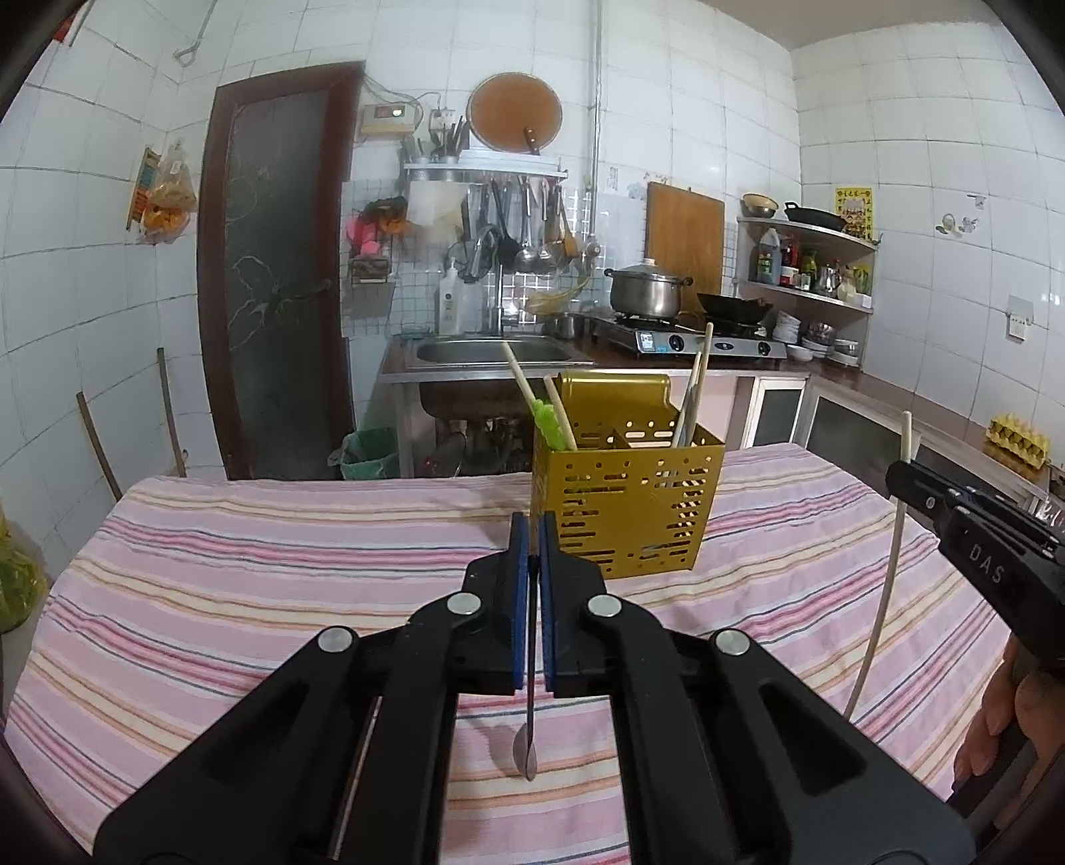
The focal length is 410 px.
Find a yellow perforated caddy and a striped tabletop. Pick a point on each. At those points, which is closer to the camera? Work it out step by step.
Yellow perforated caddy: pixel (630, 506), depth ≈ 32.1 cm
Striped tabletop: pixel (267, 586), depth ≈ 28.2 cm
Compare the depths: 28.2 < 32.1
Closer: striped tabletop
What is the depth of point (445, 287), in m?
1.40
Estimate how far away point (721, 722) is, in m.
0.05
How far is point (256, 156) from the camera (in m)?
1.05
